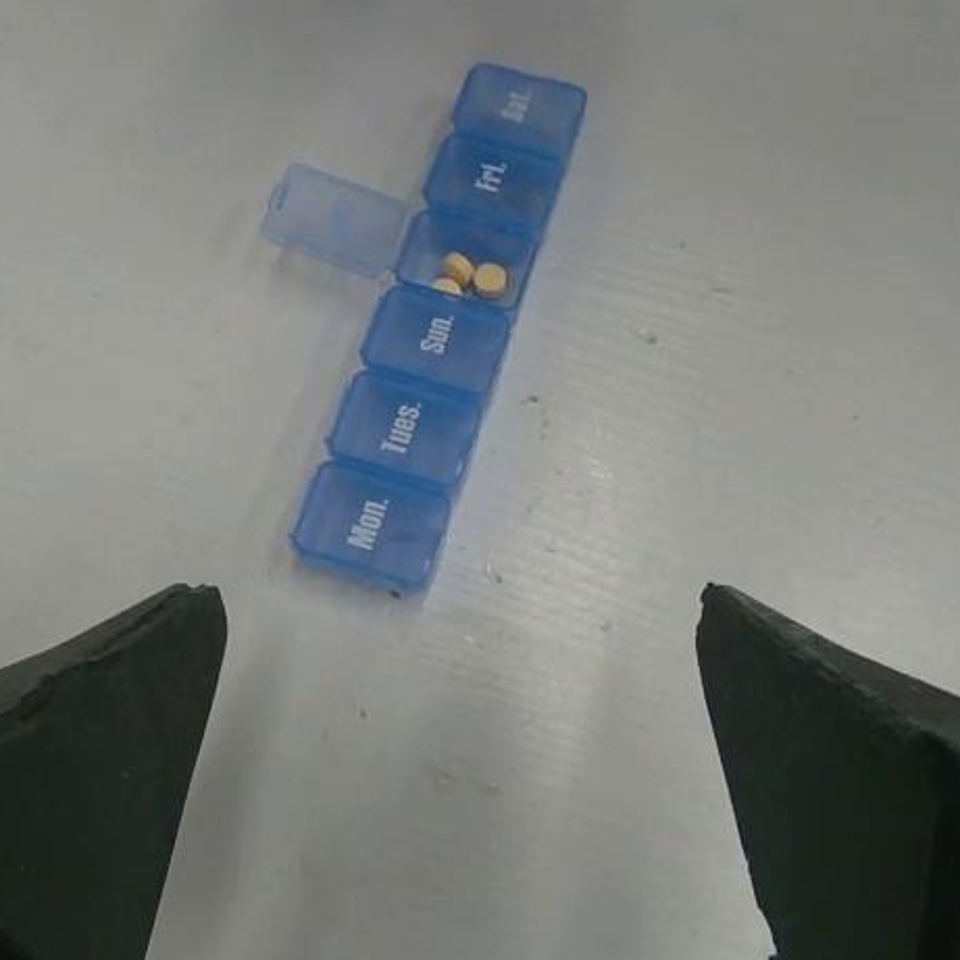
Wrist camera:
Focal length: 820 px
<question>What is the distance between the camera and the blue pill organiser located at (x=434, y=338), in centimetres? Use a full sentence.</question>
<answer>Relative to the camera, the blue pill organiser located at (x=434, y=338) sits at a depth of 23.4cm.</answer>
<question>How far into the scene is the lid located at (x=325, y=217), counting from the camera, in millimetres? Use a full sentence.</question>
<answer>Along the camera's viewing axis, the lid located at (x=325, y=217) is 244mm out.</answer>
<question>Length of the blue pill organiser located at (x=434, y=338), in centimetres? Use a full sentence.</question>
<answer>Tip to tip, the blue pill organiser located at (x=434, y=338) measures about 3.9cm.</answer>
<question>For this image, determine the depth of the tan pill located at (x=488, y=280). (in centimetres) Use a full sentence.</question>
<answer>In camera coordinates, the tan pill located at (x=488, y=280) has a depth of 24.1cm.</answer>
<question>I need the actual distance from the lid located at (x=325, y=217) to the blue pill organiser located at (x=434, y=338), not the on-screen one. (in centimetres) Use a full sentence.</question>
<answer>From the lid located at (x=325, y=217) to the blue pill organiser located at (x=434, y=338) it is 5.1cm.</answer>
